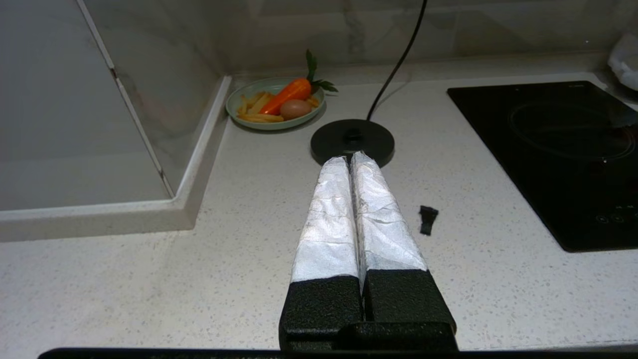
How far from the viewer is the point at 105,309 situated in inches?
14.12

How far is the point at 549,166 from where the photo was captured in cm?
48.9

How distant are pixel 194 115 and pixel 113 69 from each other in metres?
0.213

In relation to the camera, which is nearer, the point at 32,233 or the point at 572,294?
the point at 572,294

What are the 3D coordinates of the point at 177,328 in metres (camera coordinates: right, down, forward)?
(-0.151, 0.154, 0.339)

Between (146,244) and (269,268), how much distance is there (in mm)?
174

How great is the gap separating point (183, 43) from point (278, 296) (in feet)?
1.311

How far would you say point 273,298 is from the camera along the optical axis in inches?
14.16

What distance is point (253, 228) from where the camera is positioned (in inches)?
17.26

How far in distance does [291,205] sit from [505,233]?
11.28 inches

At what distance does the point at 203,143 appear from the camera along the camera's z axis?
1.721 ft

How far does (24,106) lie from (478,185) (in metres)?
0.563

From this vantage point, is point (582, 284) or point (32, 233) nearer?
point (582, 284)

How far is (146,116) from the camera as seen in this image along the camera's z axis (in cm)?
36.2

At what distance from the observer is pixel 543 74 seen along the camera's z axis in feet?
2.370

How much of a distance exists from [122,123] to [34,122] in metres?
0.091

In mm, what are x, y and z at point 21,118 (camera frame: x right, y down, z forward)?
(-311, -67, 332)

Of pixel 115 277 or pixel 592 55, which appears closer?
pixel 115 277

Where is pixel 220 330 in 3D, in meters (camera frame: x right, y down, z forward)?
(-0.104, 0.154, 0.336)

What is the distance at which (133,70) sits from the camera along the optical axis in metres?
0.338

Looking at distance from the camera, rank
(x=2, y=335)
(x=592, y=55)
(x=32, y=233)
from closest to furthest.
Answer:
(x=2, y=335), (x=32, y=233), (x=592, y=55)

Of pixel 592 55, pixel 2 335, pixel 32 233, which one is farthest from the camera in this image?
pixel 592 55

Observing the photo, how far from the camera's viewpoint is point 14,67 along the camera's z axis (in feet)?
0.975
